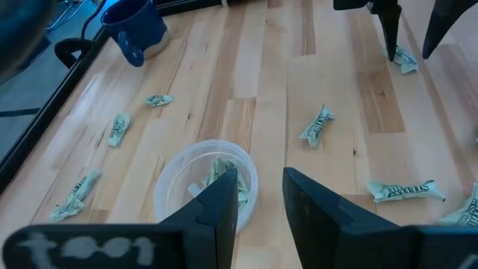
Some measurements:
In a re-render with exponential distance fog, which would show stronger contrast, the glossy dark blue mug or the translucent plastic cup?
The translucent plastic cup.
If two balls were rolled at equal speed straight from the camera, one to the translucent plastic cup and one to the glossy dark blue mug, which object would be hit later, the translucent plastic cup or the glossy dark blue mug?
The glossy dark blue mug.
